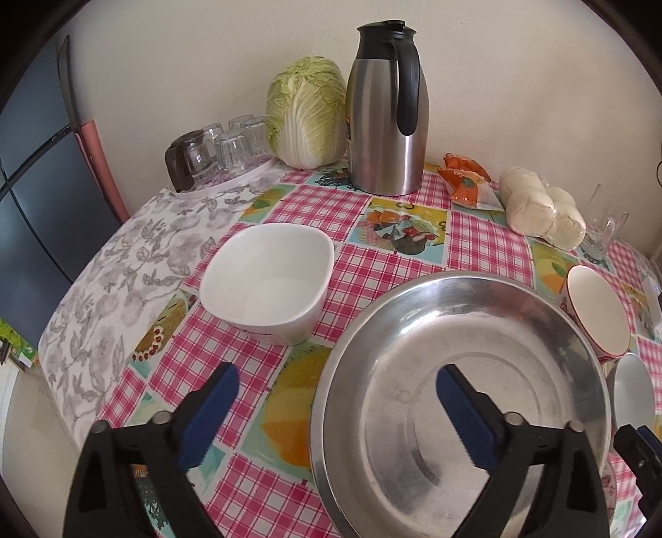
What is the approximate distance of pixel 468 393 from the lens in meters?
0.080

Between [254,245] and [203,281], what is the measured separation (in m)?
0.067

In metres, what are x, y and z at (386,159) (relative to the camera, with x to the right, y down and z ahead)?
(0.074, -0.192, 0.328)

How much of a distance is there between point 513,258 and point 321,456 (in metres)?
0.314

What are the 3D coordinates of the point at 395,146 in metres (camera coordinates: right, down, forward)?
(0.085, -0.205, 0.310)

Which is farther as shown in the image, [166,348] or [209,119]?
[209,119]

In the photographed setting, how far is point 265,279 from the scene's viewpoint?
0.878 feet

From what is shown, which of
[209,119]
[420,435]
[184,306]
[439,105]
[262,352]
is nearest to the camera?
[420,435]

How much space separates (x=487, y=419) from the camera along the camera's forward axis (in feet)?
0.213

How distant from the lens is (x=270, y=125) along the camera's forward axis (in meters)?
0.360

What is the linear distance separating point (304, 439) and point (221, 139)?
486 millimetres

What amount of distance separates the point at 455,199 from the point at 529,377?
0.862ft

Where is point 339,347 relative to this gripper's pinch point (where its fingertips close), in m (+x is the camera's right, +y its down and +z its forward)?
(0.003, 0.001, 0.028)

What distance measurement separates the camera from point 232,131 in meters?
0.389

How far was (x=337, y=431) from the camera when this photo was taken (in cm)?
13.5

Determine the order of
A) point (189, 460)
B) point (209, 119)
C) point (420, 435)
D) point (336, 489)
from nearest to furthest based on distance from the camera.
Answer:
1. point (189, 460)
2. point (336, 489)
3. point (420, 435)
4. point (209, 119)

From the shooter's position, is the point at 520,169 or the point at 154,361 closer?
the point at 154,361

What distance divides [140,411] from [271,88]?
1.576ft

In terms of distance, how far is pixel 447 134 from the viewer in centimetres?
41.2

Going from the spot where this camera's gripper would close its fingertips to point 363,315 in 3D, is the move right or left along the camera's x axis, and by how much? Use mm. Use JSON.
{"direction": "right", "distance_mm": 20}

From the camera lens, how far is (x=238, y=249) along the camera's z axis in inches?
9.12

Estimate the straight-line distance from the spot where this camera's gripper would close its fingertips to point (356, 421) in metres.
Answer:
0.057

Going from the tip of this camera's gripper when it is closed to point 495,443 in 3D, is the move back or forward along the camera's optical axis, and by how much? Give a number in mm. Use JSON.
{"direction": "back", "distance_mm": 74}

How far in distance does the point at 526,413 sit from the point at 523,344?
0.061 meters

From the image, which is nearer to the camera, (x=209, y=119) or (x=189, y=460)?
(x=189, y=460)

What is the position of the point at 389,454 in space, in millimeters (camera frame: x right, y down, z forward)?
(36, 107, 139)

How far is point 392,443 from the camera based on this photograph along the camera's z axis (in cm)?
14.4
